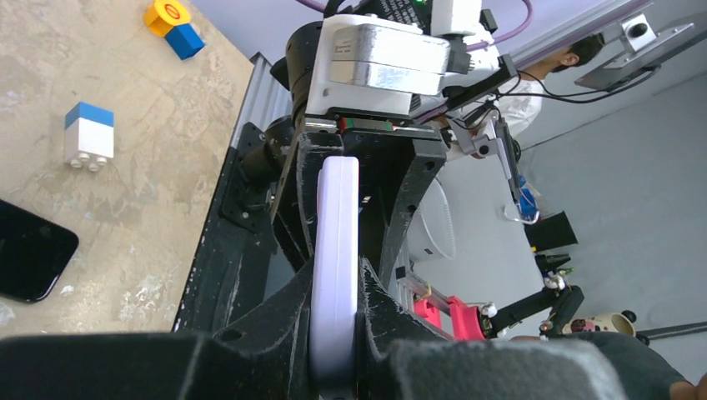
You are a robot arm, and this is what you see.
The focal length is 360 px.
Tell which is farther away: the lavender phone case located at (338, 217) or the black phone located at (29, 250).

the black phone

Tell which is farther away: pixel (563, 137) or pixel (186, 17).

pixel (563, 137)

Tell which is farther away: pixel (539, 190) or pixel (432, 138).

pixel (539, 190)

